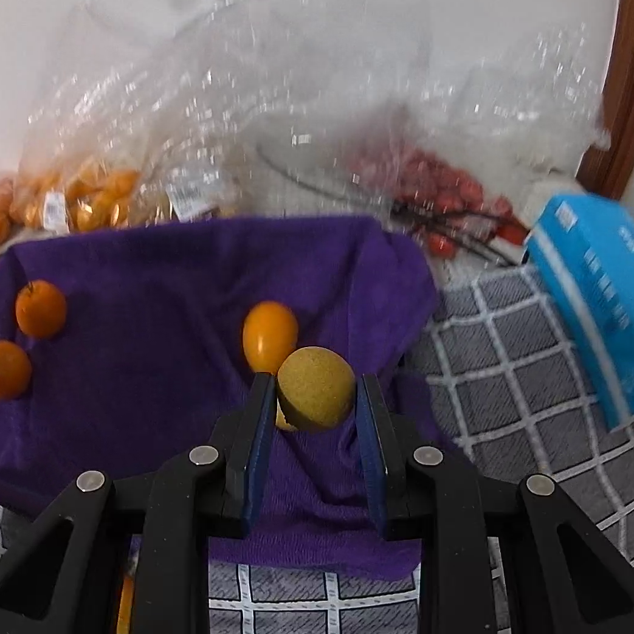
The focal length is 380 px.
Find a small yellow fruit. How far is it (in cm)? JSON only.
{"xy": [315, 386], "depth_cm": 10.8}
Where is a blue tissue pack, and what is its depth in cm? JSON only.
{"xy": [619, 295], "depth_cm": 16.4}
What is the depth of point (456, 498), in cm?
6.2
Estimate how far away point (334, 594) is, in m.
0.130
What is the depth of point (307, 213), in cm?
28.2
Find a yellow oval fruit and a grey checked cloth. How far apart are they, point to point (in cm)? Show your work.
Yellow oval fruit: at (269, 334), depth: about 20.0 cm
Grey checked cloth: at (552, 374), depth: about 19.1 cm
Gap across the image: about 17.0 cm
Depth gap = 20.0 - 19.1 = 0.9 cm
Distance = sqrt(gap across the image^2 + depth gap^2) = sqrt(17.0^2 + 0.9^2) = 17.0 cm
